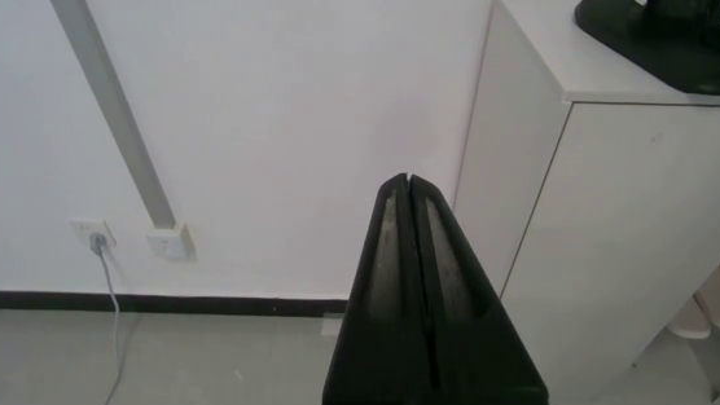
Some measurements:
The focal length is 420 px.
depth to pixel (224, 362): 94.2 centimetres
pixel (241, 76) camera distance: 62.5 centimetres
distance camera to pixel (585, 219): 40.2 centimetres
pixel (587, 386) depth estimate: 67.8 centimetres
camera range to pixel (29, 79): 64.8 centimetres
